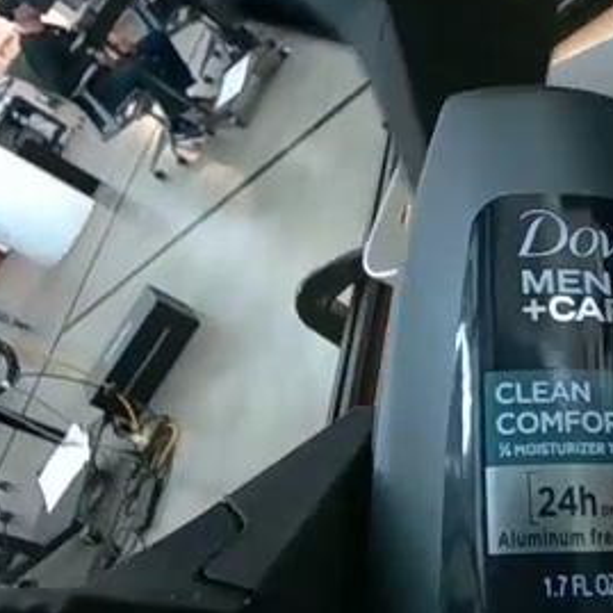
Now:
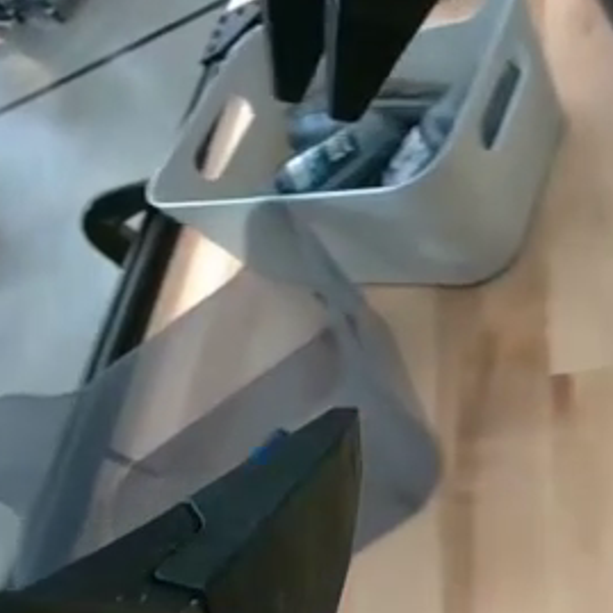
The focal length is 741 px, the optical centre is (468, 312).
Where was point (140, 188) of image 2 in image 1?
[351, 261]
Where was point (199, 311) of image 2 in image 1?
hidden
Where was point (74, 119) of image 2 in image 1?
[266, 211]
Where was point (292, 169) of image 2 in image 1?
hidden
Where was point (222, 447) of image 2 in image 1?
hidden
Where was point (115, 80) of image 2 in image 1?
[294, 169]
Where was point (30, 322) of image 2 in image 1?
[253, 402]
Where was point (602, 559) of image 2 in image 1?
out of view
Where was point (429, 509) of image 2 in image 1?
out of view
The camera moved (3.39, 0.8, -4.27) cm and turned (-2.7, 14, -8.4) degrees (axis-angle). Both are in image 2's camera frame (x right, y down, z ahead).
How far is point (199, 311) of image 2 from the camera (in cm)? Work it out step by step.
Same point in image 1: hidden, so can't triangulate
Estimated depth ≈ 35.9 cm
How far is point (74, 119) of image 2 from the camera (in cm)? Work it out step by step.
Same point in image 1: (266, 211)
Lens distortion: small
Without the rotation = (266, 211) rotated by (2.7, -14, 8.4) degrees = (73, 117)
Shift in y = 117 − 119 = -2 px, too small to triangulate
Estimated depth ≈ 306.0 cm
